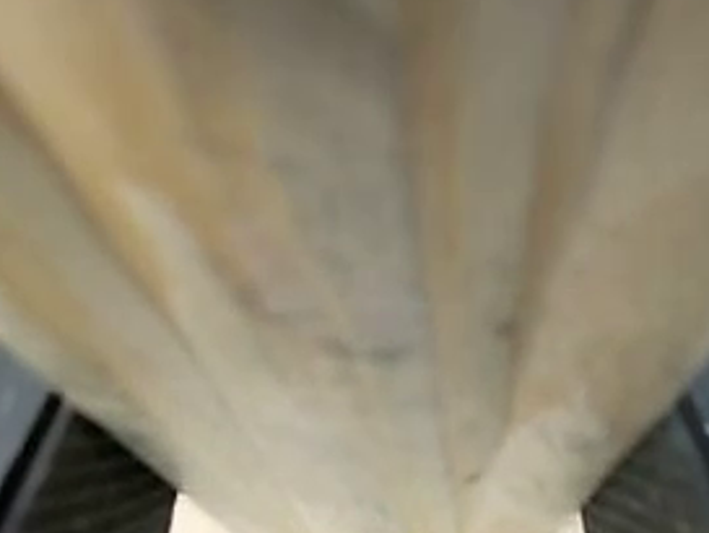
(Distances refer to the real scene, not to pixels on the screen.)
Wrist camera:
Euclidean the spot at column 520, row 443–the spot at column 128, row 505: 1.4 inches
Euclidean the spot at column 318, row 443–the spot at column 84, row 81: 1.4 inches
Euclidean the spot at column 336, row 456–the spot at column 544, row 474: 0.7 inches
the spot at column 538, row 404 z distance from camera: 2.4 inches
